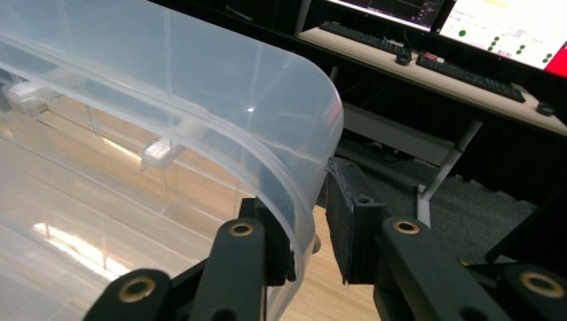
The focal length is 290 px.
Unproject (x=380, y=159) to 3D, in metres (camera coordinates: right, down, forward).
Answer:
(0.678, -0.004, 2.022)

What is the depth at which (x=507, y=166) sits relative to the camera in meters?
1.94

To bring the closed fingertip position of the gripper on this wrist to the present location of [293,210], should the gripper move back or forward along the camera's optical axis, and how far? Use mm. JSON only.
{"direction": "back", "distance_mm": 34}

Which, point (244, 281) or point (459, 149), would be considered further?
point (459, 149)

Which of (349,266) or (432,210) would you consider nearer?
(349,266)

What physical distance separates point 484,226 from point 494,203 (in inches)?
12.95

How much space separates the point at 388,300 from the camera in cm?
6.7

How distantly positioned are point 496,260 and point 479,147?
98.2 cm

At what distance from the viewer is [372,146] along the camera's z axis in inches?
84.32

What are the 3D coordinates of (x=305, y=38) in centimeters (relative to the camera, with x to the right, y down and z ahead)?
(8.6, -46.8, 111.0)

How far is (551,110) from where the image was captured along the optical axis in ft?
3.60

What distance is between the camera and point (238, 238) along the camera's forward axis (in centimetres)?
6.4

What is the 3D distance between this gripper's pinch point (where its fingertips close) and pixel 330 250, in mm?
346

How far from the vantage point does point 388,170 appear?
1.94 meters

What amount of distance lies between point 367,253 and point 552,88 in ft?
6.16

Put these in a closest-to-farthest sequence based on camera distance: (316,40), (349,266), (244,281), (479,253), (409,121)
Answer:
(244,281)
(349,266)
(316,40)
(479,253)
(409,121)

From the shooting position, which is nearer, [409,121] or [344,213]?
[344,213]

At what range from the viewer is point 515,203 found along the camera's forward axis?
1990 millimetres

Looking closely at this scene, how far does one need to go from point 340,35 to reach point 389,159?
1.04 meters

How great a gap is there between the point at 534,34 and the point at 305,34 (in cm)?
101.3

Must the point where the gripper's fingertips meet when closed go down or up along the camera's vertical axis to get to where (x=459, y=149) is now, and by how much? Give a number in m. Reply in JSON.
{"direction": "up", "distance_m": 0.066}

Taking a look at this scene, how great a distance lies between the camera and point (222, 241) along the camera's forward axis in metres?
0.06

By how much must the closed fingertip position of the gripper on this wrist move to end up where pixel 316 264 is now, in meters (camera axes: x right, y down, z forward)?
(0.037, 0.137, 0.289)

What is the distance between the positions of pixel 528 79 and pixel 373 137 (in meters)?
0.78

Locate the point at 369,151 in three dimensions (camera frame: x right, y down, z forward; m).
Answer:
(0.620, -0.061, 2.080)

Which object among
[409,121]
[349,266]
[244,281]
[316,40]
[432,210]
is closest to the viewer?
[244,281]

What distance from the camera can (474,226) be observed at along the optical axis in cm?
167.7
